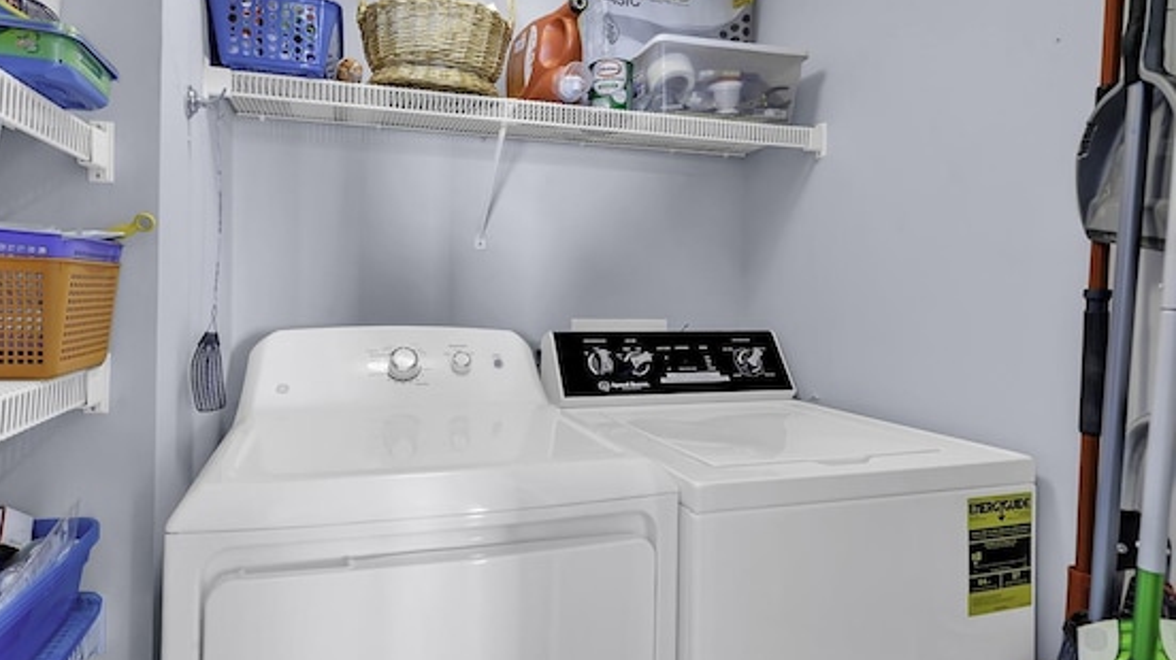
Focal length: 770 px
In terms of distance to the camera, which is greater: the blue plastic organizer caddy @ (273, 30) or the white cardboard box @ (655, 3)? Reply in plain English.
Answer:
Checking the blue plastic organizer caddy @ (273, 30) against the white cardboard box @ (655, 3), the farther from the camera turns out to be the white cardboard box.
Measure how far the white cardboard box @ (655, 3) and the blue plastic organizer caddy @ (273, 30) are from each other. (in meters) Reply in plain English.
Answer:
A straight line from the white cardboard box @ (655, 3) to the blue plastic organizer caddy @ (273, 30) would be 1.10 m long.
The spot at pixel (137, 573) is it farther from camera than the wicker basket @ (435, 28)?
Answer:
no
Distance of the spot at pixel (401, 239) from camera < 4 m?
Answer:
yes
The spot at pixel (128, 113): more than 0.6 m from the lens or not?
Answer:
yes
